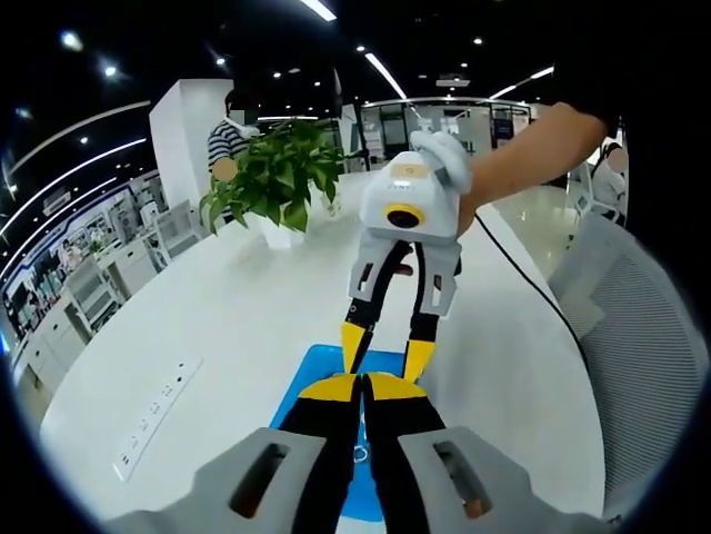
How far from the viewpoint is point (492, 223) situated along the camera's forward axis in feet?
1.937

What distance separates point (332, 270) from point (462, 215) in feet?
1.080

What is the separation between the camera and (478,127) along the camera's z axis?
15.422ft

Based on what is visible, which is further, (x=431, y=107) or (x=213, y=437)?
(x=431, y=107)

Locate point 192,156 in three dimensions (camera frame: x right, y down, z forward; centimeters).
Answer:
(-206.8, -137.6, 209.7)

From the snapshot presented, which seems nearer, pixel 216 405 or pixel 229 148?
pixel 216 405

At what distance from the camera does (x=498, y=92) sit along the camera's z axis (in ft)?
12.795

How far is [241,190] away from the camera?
1.589 feet

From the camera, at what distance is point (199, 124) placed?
6.734ft

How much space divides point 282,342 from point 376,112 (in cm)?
656.2

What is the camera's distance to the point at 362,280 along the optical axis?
0.676 feet

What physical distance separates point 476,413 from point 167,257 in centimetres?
251.0

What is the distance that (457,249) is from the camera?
187mm

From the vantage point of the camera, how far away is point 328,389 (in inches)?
3.60

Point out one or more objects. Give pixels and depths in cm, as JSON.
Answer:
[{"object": "potted green plant", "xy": [279, 171], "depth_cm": 45.2}]

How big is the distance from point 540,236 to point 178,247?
393.6 cm

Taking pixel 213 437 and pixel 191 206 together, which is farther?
pixel 191 206

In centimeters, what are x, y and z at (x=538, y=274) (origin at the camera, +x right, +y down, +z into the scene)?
(34.9, 1.2, 36.6)
